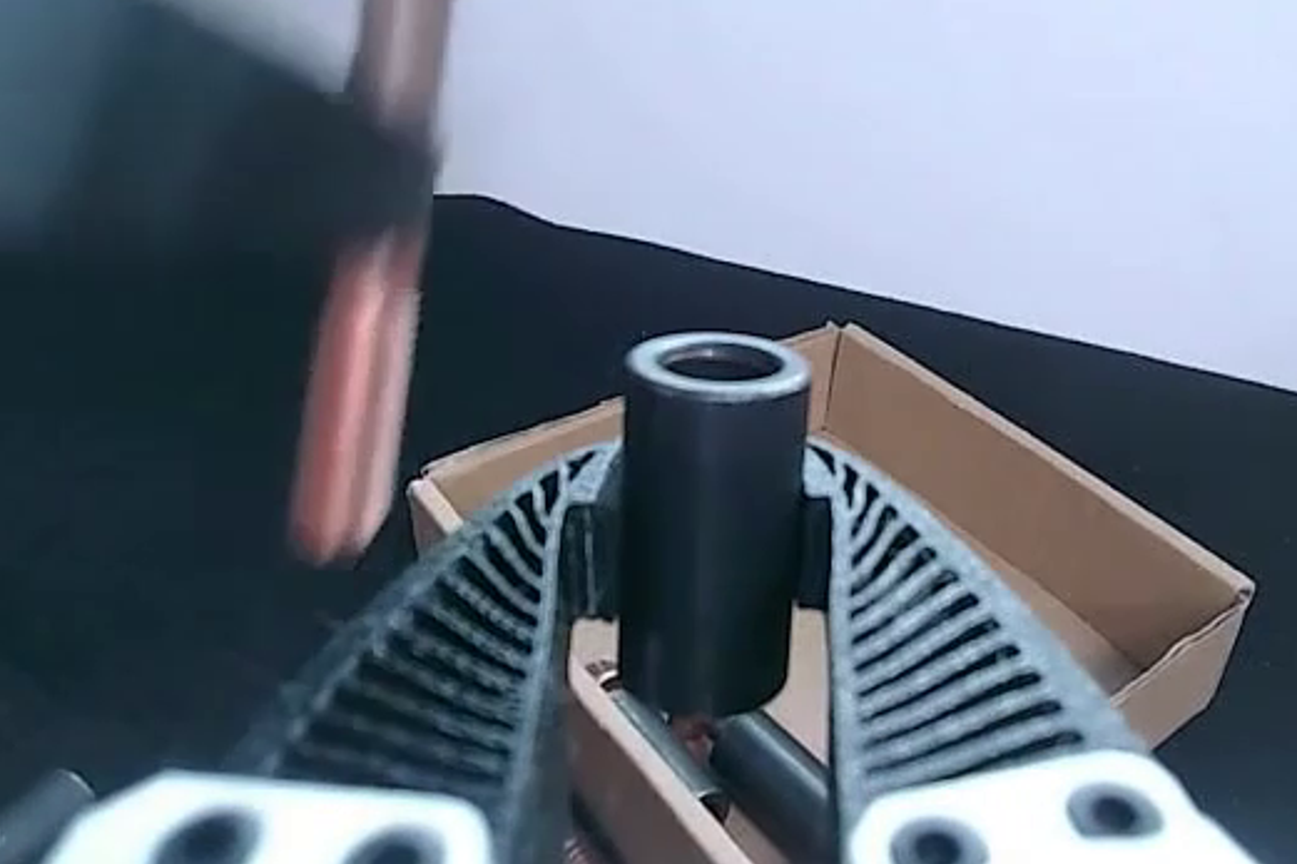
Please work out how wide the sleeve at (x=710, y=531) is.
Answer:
My estimate is 2.0 centimeters.
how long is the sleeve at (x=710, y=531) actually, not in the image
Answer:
I'd put the sleeve at (x=710, y=531) at 4.2 centimeters.
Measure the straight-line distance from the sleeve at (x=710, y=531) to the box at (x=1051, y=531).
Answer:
Best guess: 24.2 centimeters.
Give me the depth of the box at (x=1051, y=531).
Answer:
33.5 centimeters from the camera.
